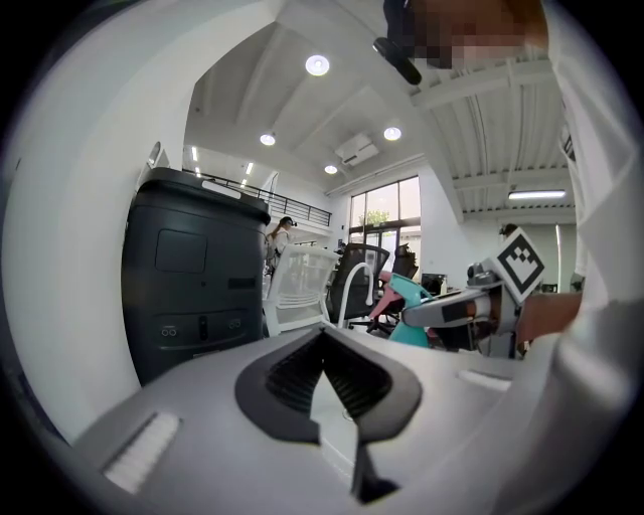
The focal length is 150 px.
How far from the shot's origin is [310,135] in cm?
432.8

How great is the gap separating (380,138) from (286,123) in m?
3.131

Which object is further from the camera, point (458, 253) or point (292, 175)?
point (292, 175)

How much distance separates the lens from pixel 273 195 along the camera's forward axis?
5.733 meters

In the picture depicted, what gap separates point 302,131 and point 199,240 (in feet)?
18.684

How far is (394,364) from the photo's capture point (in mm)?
57

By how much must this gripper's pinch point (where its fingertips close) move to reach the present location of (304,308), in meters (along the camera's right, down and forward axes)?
(-0.140, 0.286, 0.820)

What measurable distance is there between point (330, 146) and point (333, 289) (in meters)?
5.645

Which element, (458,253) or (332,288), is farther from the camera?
(458,253)

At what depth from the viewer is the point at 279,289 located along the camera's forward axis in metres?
0.790

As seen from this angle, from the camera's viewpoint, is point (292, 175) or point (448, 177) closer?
point (448, 177)

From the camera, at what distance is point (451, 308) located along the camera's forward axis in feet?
0.453

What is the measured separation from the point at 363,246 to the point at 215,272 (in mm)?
911

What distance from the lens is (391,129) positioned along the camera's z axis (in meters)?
3.425

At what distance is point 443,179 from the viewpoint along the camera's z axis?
6.721 ft

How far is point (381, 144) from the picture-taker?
4313 millimetres

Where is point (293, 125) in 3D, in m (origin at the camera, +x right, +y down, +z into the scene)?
(-1.047, -4.287, 4.019)

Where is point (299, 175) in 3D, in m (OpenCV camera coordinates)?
(-1.084, -3.359, 5.885)

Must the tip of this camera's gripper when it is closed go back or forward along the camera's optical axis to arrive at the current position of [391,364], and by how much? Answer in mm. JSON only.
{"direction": "back", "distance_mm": 53}

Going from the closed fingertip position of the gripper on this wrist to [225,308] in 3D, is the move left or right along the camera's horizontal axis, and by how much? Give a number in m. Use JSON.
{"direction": "left", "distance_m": 0.362}

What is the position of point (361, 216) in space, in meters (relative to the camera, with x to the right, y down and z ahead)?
(1.551, -1.636, 6.212)

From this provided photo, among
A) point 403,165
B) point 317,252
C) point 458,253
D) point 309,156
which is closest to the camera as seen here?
point 317,252

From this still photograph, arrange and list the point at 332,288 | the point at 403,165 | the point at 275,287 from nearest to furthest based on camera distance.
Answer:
the point at 275,287 < the point at 332,288 < the point at 403,165

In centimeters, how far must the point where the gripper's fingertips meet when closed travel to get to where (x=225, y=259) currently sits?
51.0

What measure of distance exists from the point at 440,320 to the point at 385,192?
624.3cm

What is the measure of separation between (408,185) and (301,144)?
416.1cm

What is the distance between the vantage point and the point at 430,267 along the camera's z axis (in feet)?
12.858
